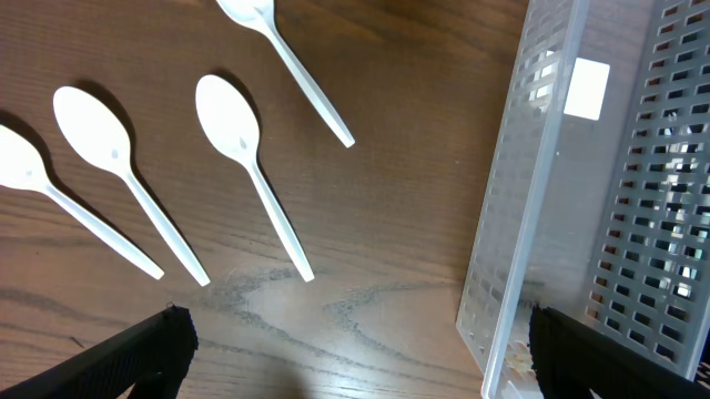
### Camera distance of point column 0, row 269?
Approximately 26.4 cm.

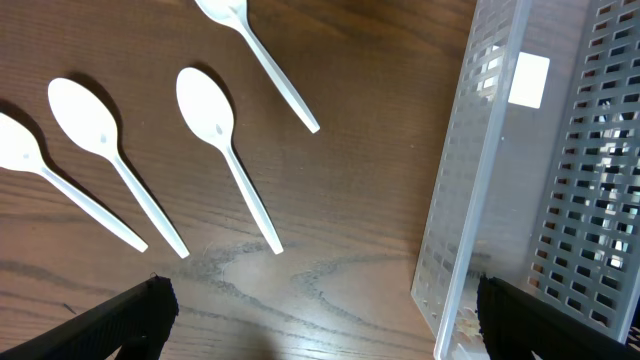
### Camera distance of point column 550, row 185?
Approximately 29.2 cm.

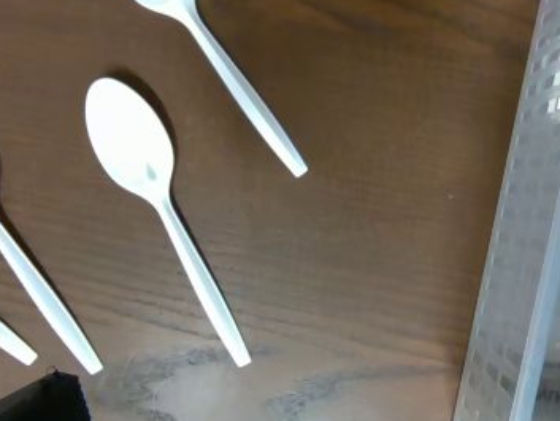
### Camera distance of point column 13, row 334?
Approximately 28.5 cm.

